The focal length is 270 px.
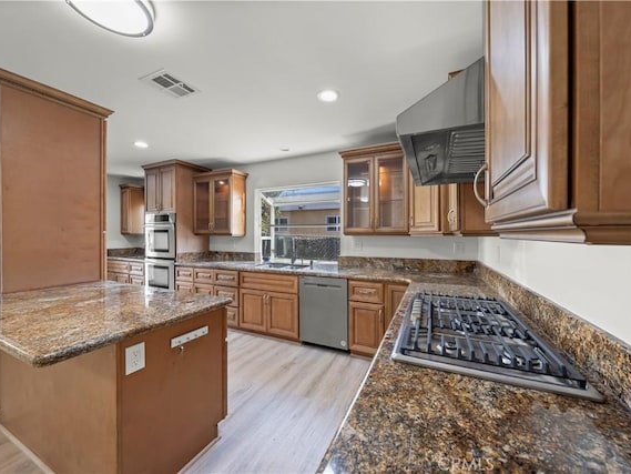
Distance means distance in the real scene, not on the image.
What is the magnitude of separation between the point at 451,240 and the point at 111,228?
586 cm

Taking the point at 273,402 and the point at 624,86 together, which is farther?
the point at 273,402

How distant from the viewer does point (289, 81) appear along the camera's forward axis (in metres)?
1.98

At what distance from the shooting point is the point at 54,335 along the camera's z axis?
3.61ft

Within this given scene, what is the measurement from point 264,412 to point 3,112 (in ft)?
8.61

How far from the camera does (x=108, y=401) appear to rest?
3.95 feet

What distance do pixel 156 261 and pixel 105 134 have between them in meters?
2.28

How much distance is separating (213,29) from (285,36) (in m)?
0.38

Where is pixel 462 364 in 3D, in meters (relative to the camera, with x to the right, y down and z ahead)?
(0.45, 0.39, 0.81)

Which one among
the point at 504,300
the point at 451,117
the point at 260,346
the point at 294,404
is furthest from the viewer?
the point at 260,346

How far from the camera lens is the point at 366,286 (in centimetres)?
275

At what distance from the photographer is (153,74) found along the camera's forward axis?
1929 millimetres

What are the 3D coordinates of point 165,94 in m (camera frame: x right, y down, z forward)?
(-1.17, -1.12, 2.20)

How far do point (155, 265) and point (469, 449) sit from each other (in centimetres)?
454

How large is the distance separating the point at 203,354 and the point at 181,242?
114 inches

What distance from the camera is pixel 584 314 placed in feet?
2.80

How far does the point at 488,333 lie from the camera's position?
1058 mm

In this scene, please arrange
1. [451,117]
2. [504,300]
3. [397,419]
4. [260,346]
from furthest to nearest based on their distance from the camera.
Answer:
1. [260,346]
2. [504,300]
3. [451,117]
4. [397,419]

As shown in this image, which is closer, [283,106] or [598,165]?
[598,165]

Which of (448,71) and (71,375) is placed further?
(448,71)

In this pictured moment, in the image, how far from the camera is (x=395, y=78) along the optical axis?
193 centimetres

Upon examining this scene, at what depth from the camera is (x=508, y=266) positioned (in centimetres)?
172

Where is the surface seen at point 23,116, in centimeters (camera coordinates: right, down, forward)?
(-196, -82, 191)
